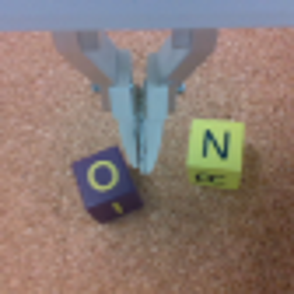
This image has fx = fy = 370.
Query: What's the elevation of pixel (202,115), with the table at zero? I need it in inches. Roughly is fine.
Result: 0 in
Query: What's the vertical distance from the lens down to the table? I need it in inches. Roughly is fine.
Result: 10 in
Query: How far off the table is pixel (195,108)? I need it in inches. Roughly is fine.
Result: 0 in
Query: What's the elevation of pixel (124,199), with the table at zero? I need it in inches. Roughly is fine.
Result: 1 in
